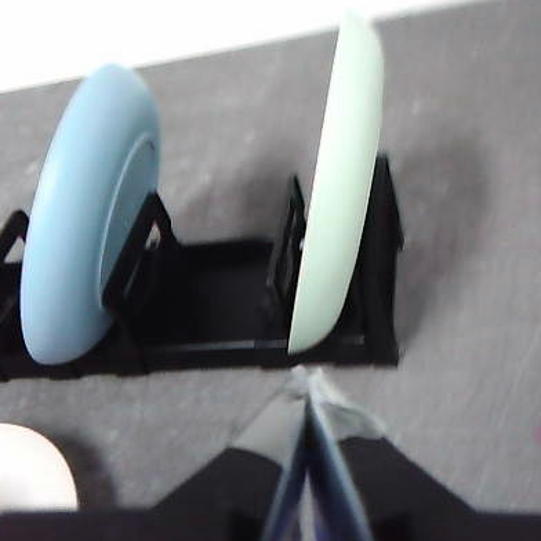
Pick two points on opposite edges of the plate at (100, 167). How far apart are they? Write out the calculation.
Real span: about 18.7 cm
Opposite edges: (38, 362), (133, 72)
Span in pixels = sqrt((133 - 38)^2 + (362 - 72)^2) = 305 px
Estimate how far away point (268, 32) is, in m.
0.770
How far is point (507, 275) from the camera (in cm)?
42.4
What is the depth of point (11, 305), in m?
0.490
